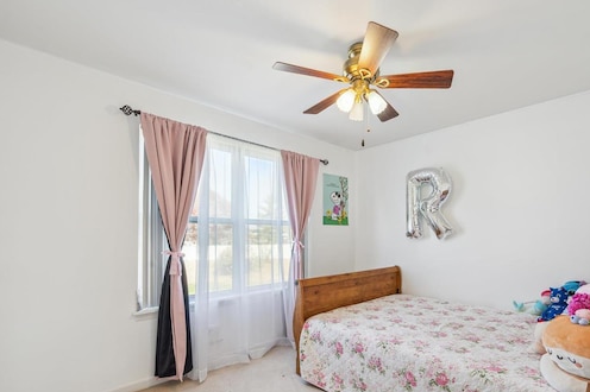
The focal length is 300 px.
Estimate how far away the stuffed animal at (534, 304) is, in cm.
243.0
